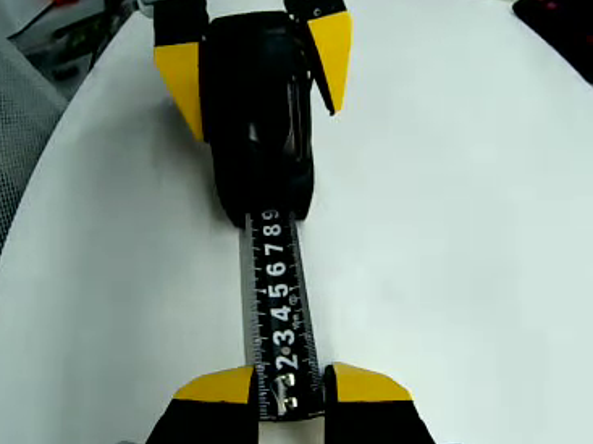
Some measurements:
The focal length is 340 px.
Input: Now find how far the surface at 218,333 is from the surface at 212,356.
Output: 0.4 inches
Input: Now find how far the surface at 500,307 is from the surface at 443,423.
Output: 2.4 inches
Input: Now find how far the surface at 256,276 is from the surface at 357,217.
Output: 2.4 inches
